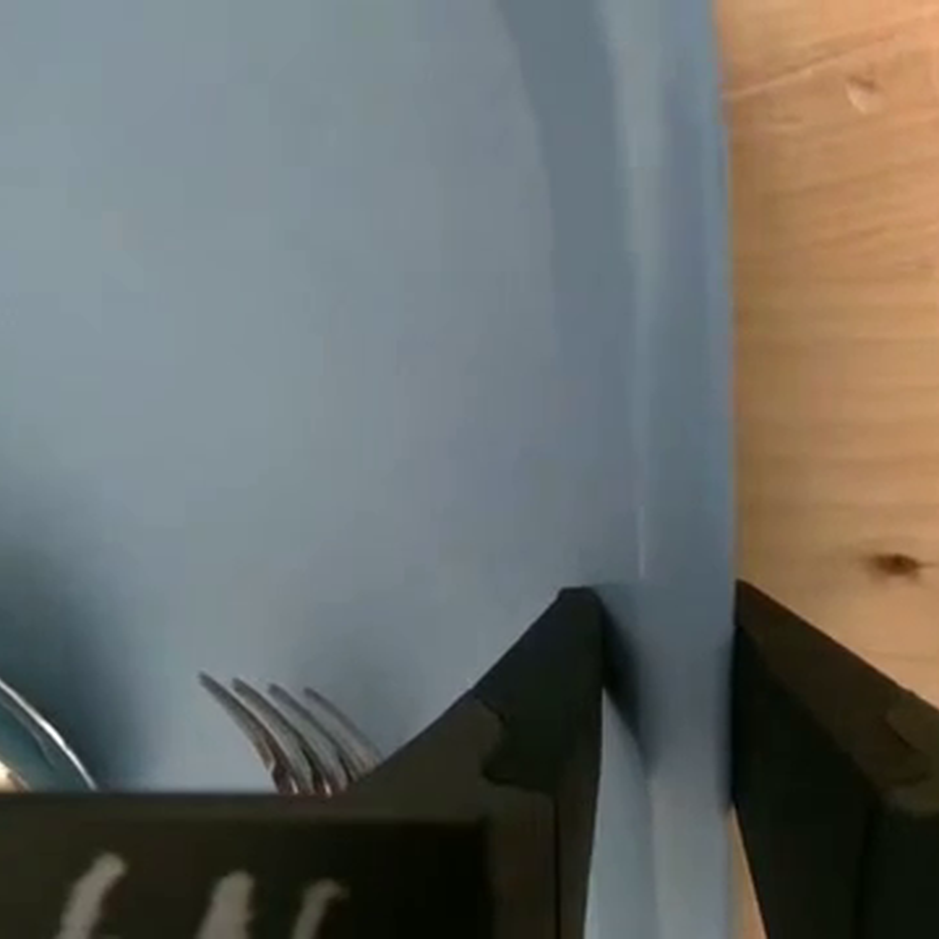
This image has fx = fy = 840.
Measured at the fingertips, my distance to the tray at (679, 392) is 0.031 m.
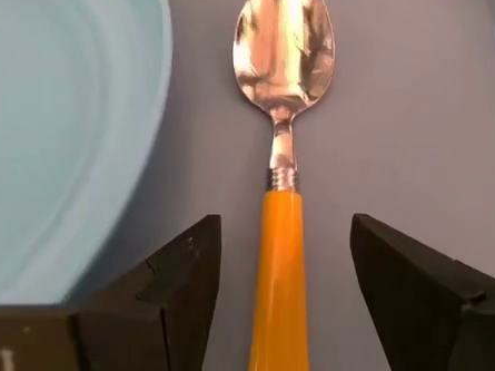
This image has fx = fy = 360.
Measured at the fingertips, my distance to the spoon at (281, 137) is 0.042 m.
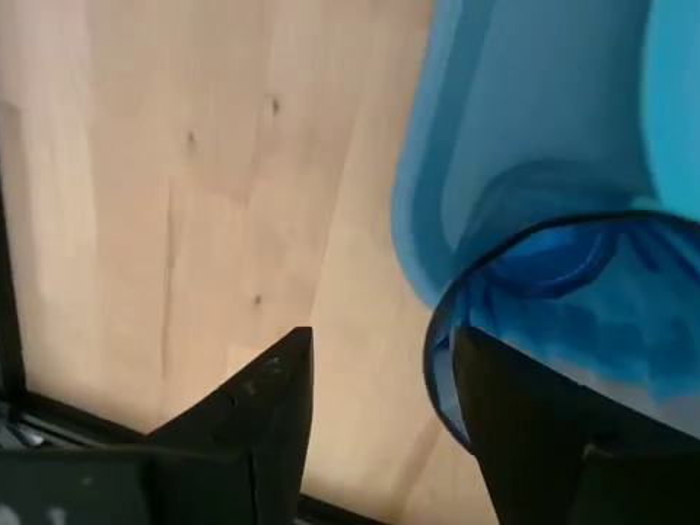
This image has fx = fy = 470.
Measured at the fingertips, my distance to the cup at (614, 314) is 0.158 m.
